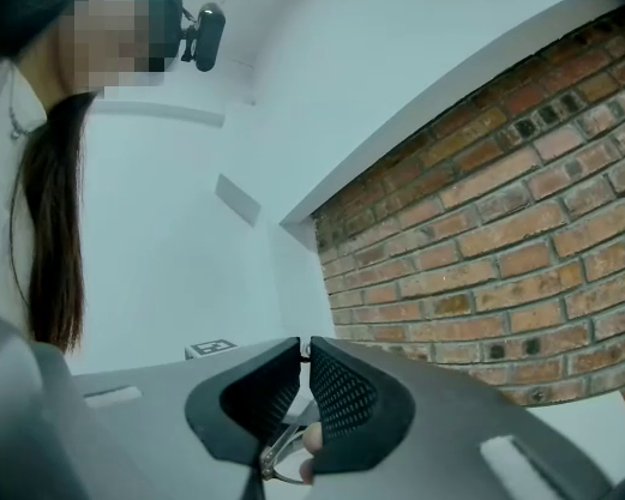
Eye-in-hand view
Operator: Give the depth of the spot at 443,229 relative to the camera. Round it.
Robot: 37 centimeters, roughly.
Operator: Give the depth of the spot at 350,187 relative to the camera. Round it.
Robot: 61 centimeters, roughly.
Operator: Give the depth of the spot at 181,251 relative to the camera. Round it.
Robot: 56 centimeters, roughly.
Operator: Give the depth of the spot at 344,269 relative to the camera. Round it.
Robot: 63 centimeters, roughly.
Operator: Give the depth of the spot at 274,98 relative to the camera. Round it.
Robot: 74 centimeters, roughly.
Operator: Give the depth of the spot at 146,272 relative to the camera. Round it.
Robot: 47 centimeters, roughly.
